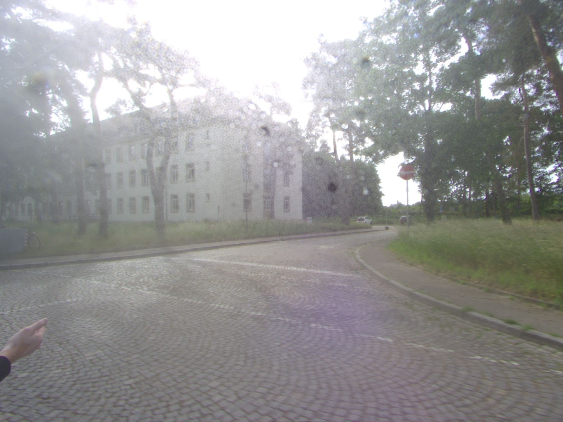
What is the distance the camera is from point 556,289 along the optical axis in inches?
214

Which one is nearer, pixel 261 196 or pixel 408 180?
pixel 408 180

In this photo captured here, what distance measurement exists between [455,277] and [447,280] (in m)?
0.18

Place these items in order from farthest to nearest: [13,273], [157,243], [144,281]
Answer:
[157,243], [13,273], [144,281]

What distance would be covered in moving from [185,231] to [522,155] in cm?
4197

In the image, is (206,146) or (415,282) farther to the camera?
(206,146)

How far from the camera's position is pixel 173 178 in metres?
44.6

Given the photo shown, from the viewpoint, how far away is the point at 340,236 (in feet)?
86.9

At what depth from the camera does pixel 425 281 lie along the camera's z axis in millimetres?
7667

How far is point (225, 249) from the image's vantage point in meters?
16.7

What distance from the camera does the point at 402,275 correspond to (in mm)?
8458

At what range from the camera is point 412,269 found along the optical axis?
922 centimetres

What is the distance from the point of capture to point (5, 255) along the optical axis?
1345 centimetres

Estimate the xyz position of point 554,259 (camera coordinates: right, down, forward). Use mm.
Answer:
(4943, 838, 5925)

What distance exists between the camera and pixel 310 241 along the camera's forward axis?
21.0 metres

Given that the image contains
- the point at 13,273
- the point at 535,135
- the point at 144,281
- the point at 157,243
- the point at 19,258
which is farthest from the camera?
the point at 535,135

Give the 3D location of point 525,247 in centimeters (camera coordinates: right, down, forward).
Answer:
(538, 77, 727)

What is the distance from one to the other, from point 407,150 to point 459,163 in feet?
8.64

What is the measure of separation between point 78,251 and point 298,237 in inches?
532

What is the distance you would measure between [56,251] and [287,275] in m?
10.5

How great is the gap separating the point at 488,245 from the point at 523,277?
255 cm

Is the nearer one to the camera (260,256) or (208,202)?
(260,256)

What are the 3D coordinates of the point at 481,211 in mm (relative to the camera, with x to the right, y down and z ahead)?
(45920, 173, 76320)
